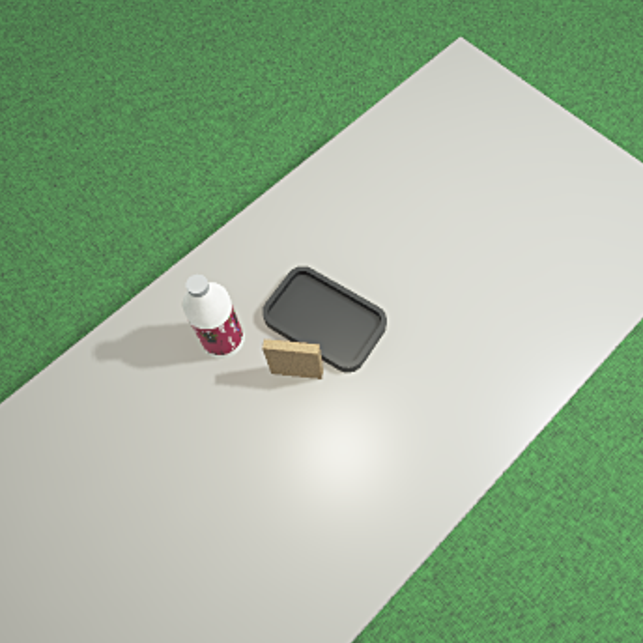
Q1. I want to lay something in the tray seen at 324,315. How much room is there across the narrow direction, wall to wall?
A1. ~10.4 cm

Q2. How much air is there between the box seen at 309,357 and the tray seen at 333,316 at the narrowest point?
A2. ~1.4 cm

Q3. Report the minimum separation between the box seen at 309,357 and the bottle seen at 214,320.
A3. ~6.2 cm

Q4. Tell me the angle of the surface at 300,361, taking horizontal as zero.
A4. ~89°

